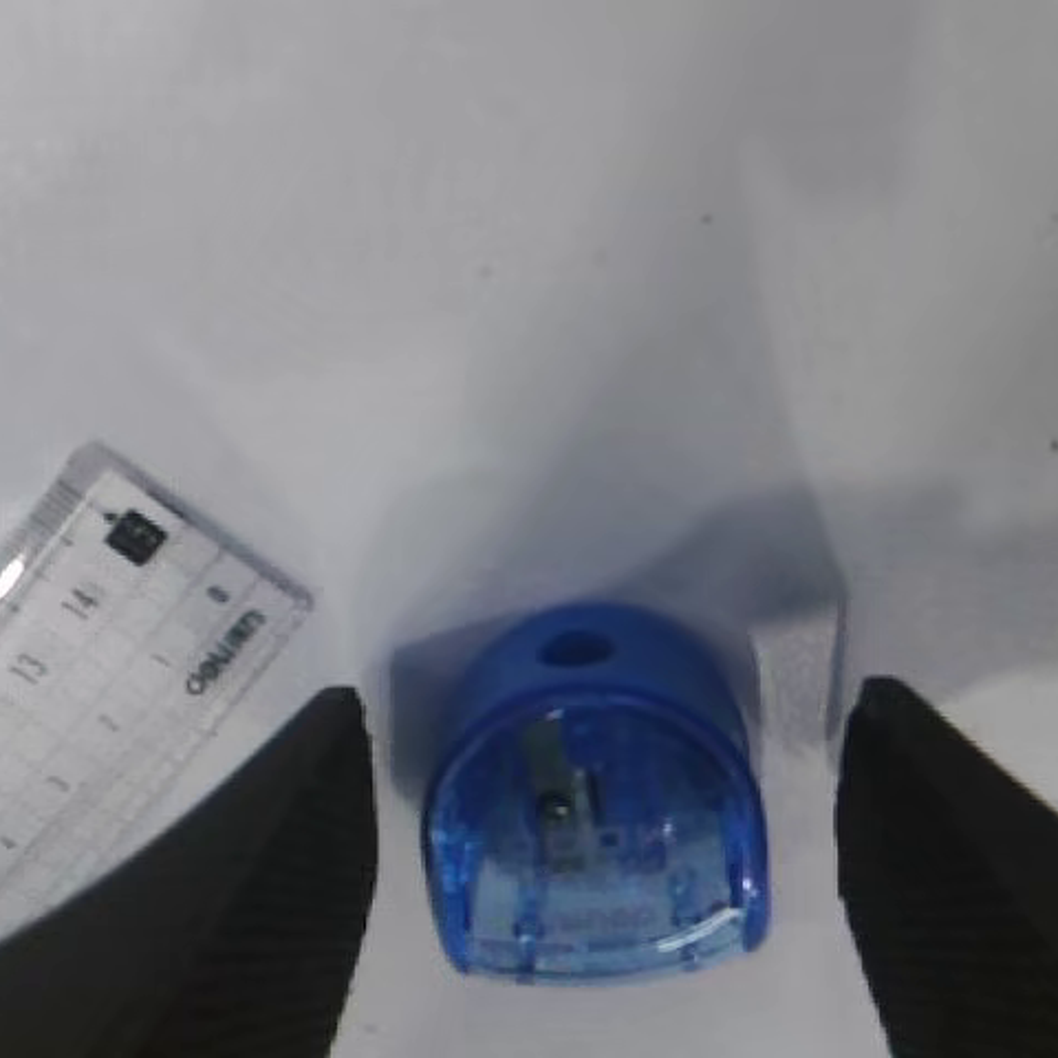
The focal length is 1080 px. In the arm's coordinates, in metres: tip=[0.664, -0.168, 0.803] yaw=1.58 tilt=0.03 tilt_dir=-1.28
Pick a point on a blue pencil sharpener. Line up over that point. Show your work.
Blue pencil sharpener: pixel (598, 836)
Where the gripper would land: (600, 713)
Offset right in the image ≈ 0.000 m
Offset up in the image ≈ -0.007 m
Image right, in the arm's axes = (cos(yaw), sin(yaw)) = (cos(1.58), sin(1.58)) = (-0.009, 1.000)
Image up, in the arm's axes = (-sin(yaw), cos(yaw)) = (-1.000, -0.009)
Move = offset right · image right + offset up · image up = 0.000 · (-0.009, 1.000) + (-0.007) · (-1.000, -0.009) = (0.007, 0.000) m
New position = tip + move = (0.664, -0.168) + (0.007, 0.000) = (0.671, -0.168) m
Length of the move = √(0.007² + 0.000²) = 0.007 m
Already lined up (within 0.02 m)? 0.007 < 0.02, so yes
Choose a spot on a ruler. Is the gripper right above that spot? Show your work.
Ruler: pixel (100, 649)
Where the gripper would land: (600, 713)
Offset right in the image ≈ -0.057 m
Offset up in the image ≈ 0.005 m
Image right, in the arm's axes = (cos(yaw), sin(yaw)) = (cos(1.58), sin(1.58)) = (-0.009, 1.000)
Image up, in the arm's axes = (-sin(yaw), cos(yaw)) = (-1.000, -0.009)
Move = offset right · image right + offset up · image up = -0.057 · (-0.009, 1.000) + 0.005 · (-1.000, -0.009) = (-0.004, -0.057) m
New position = tip + move = (0.664, -0.168) + (-0.004, -0.057) = (0.660, -0.225) m
Length of the move = √((-0.004)² + (-0.057)²) = 0.057 m
Lined up (within 0.02 m)? 0.057 ≥ 0.02, so no
